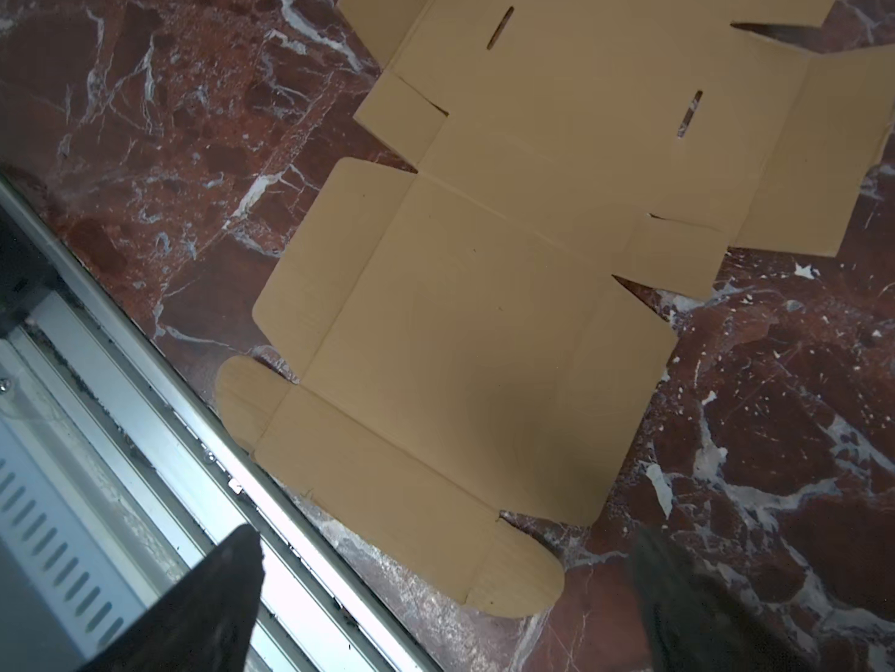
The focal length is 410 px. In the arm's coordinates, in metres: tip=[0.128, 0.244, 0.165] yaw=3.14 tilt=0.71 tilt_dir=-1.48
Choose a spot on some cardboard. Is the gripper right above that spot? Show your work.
Cardboard: at (616, 136)
Spot straight below the gripper: (457, 465)
Gap right in the picture ≈ 0.114 m
Gap up in the picture ≈ 0.201 m
Picture right, in the arm's axes = (cos(yaw), sin(yaw)) = (cos(3.14), sin(3.14)) = (-1.000, 0.002)
Picture up, in the arm's axes = (-sin(yaw), cos(yaw)) = (-0.002, -1.000)
Move = gap right × picture right + gap up × picture up = 0.114 × (-1.000, 0.002) + 0.201 × (-0.002, -1.000) = (-0.114, -0.201) m
Goal = tip + move = (0.128, 0.244) + (-0.114, -0.201) = (0.014, 0.043) m
Distance to move = √((-0.114)² + (-0.201)²) = 0.231 m
Lined up (within 0.02 m)? 0.231 ≥ 0.02, so no
